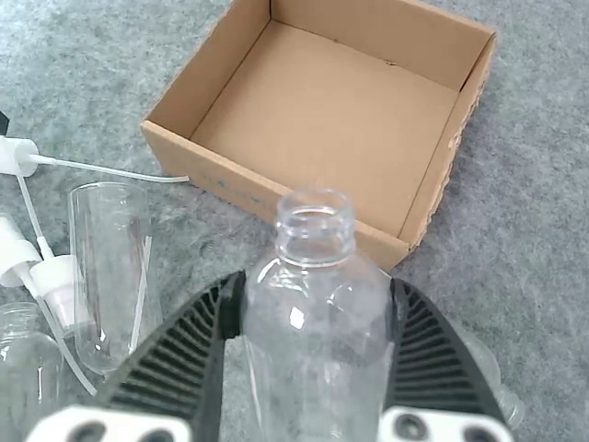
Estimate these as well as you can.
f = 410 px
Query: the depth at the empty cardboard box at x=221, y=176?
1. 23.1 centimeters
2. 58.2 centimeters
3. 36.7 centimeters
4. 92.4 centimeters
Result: 1
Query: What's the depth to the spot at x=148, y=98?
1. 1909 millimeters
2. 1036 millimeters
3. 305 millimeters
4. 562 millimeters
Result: 3
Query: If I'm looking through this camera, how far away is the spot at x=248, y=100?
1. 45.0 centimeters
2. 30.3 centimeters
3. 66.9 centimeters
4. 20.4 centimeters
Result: 2
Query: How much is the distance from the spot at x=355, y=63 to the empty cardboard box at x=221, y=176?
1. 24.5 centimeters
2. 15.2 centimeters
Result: 2
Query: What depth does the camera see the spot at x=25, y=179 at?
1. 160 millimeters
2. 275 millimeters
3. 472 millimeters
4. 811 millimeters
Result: 2
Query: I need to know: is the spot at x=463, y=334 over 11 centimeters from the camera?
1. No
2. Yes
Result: 2
